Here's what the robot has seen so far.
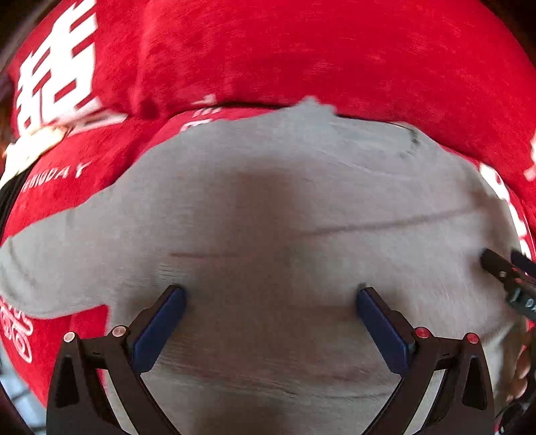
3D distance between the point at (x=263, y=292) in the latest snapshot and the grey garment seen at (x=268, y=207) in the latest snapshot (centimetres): 5.3
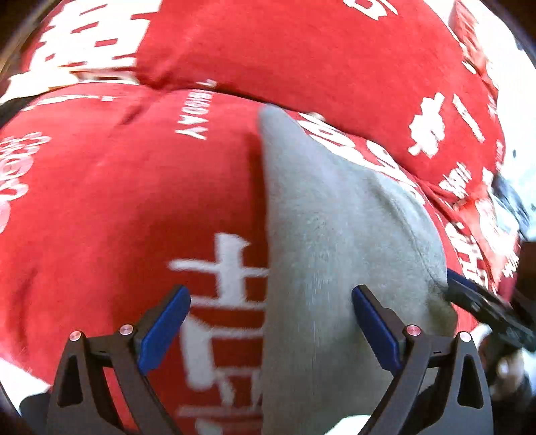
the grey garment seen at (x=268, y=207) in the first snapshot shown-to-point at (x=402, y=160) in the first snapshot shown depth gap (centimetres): 2.5
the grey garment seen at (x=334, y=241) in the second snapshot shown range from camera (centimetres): 12.8
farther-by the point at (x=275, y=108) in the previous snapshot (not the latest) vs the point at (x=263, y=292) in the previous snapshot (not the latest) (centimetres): 6.7
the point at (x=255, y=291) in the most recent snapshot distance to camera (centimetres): 14.0
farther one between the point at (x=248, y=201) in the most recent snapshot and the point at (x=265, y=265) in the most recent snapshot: point at (x=248, y=201) in the most recent snapshot
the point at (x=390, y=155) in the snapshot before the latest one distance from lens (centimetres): 15.9
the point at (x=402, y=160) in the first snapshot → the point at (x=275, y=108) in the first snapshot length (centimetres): 13.1
